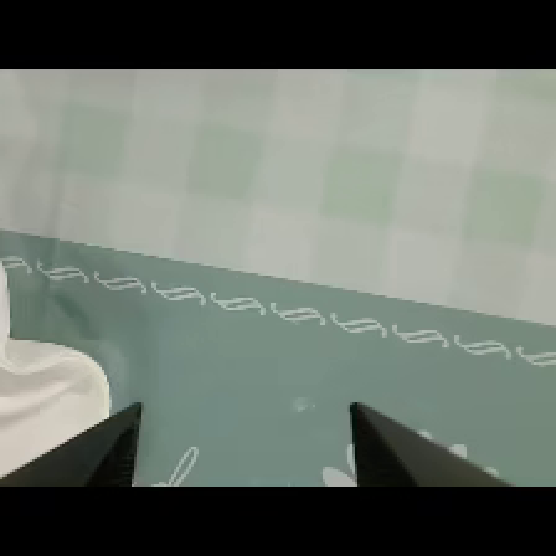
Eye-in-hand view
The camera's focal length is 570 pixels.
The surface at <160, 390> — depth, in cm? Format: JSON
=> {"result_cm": 34}
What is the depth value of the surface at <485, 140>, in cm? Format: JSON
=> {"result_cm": 32}
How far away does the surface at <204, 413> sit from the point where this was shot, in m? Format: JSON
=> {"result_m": 0.33}
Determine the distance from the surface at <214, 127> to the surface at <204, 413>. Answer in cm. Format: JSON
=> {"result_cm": 17}
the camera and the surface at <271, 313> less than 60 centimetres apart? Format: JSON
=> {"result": true}
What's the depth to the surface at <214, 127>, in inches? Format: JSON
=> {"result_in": 13}
